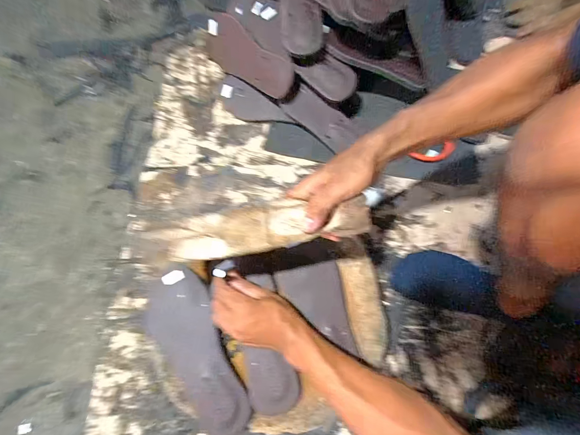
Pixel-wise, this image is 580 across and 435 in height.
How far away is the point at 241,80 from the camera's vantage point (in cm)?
60.1

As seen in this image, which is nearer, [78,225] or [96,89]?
[78,225]

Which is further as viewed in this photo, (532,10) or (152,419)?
(532,10)

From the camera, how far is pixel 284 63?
21.33 inches

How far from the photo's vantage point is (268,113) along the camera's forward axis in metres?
0.602

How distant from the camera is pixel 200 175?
22.76 inches

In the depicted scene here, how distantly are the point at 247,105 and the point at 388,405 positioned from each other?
0.560m

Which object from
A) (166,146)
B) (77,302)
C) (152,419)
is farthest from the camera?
(166,146)

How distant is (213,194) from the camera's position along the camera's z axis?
573 mm

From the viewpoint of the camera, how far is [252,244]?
1.116ft

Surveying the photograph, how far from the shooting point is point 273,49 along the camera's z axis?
0.540 meters

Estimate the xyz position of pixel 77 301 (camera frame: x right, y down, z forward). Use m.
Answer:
(-0.400, 0.157, 0.542)

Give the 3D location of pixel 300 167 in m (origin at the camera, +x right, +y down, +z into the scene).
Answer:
(0.021, -0.102, 0.593)

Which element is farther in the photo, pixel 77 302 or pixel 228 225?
pixel 77 302

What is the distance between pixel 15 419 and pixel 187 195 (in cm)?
47.3

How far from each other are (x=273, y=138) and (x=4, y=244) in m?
0.578

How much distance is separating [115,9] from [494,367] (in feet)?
3.754

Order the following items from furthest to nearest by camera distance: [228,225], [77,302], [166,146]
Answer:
[166,146] > [77,302] > [228,225]

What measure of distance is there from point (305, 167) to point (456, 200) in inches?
11.97

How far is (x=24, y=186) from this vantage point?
0.612 m

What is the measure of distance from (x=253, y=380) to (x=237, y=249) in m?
0.208

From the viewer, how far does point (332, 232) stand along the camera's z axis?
1.153ft

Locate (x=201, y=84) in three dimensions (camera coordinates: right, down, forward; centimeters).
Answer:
(-20.1, -30.1, 65.7)
